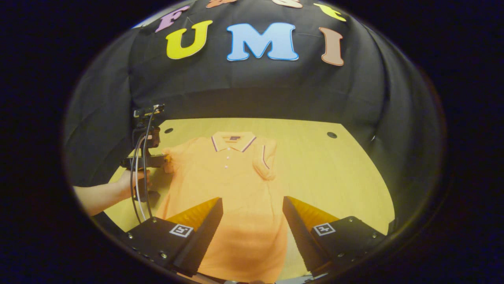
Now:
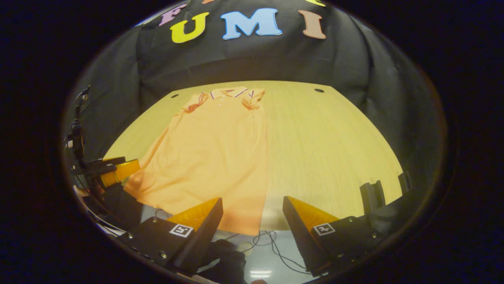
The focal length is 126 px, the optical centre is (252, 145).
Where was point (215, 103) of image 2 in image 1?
[220, 161]
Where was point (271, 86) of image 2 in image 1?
[281, 129]
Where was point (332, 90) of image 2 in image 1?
[342, 130]
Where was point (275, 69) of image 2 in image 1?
[285, 104]
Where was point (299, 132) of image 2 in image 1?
hidden
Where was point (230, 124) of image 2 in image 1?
[245, 205]
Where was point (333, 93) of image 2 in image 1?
[343, 136]
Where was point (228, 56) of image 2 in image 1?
[232, 85]
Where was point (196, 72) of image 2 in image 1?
[193, 100]
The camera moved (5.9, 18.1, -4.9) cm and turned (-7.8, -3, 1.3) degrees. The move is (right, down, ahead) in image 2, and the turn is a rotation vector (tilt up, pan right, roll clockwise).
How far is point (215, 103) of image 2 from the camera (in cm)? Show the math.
Match in image 1: (220, 161)
Lens distortion: too large to triangulate
Estimated depth ≈ 42.6 cm
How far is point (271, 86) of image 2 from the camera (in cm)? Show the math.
Match in image 1: (281, 129)
Lens distortion: too large to triangulate
Estimated depth ≈ 56.5 cm
